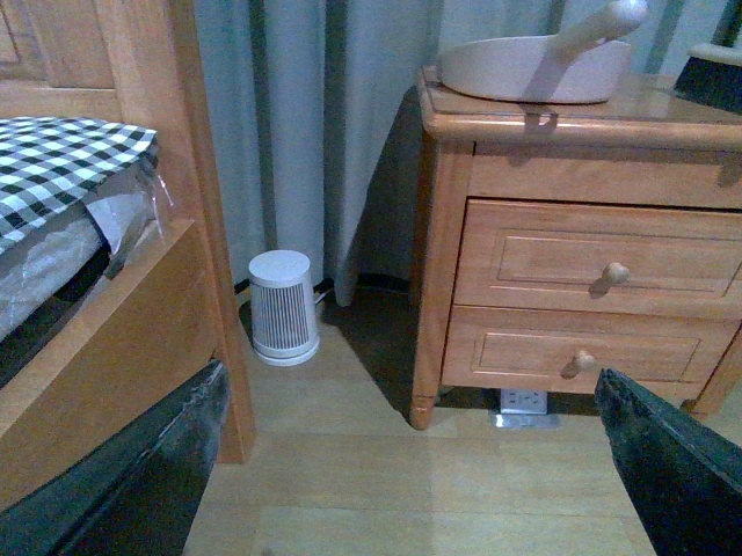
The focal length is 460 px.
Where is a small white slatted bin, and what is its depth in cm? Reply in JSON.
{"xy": [282, 308], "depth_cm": 84.6}
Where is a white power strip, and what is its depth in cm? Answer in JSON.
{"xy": [524, 403], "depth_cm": 79.5}
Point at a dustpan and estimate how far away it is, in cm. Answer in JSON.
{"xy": [533, 64], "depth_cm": 50.6}
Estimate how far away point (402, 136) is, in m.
0.877
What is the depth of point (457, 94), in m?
0.574
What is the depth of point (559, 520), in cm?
63.6
